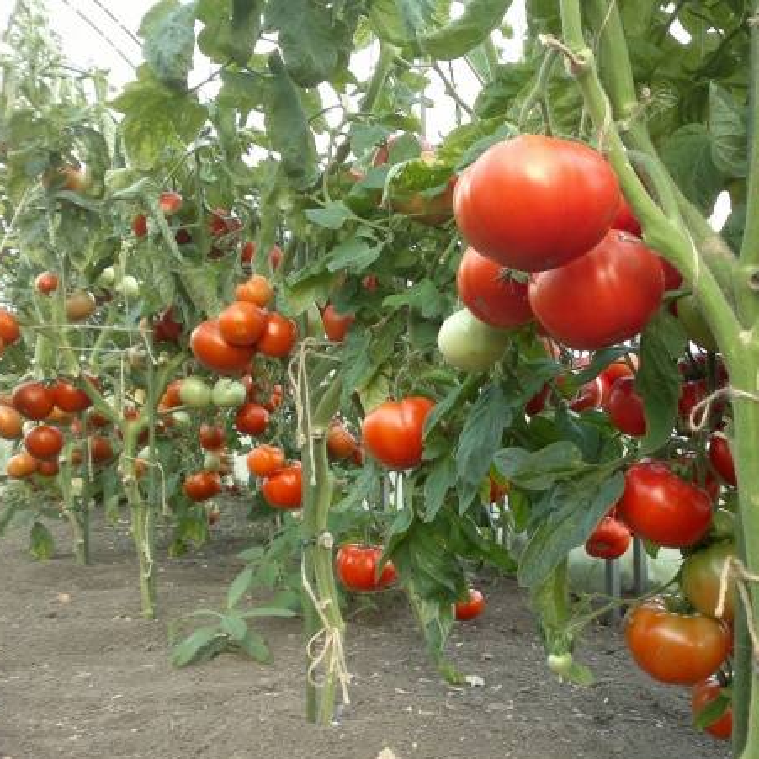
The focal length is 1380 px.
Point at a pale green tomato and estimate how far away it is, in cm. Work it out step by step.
Position in the image: (470, 342)
Edge pixels: (438, 330), (504, 354)
Size in the image = √((504 - 438)² + (354 - 330)²) = 70 px
True size ≈ 5.0 cm
Depth = focal length · true size / size in the image = 1380 · 5.0 / 70 = 98.6 cm
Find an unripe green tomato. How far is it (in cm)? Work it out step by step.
Position in the image: (709, 579)
Edge pixels: (707, 547), (709, 616)
Size in the image = √((709 - 707)² + (616 - 547)²) = 69 px
True size ≈ 4.9 cm
Depth = focal length · true size / size in the image = 1380 · 4.9 / 69 = 98.0 cm
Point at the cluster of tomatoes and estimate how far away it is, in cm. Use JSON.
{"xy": [47, 428], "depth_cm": 264.1}
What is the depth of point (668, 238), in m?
0.75
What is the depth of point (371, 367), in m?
1.27
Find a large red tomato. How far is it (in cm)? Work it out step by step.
Position in the image: (536, 202)
Edge pixels: (455, 212), (620, 191)
Size in the image = √((620 - 455)² + (212 - 191)²) = 166 px
True size ≈ 9.0 cm
Depth = focal length · true size / size in the image = 1380 · 9.0 / 166 = 74.8 cm
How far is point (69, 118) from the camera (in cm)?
197.0
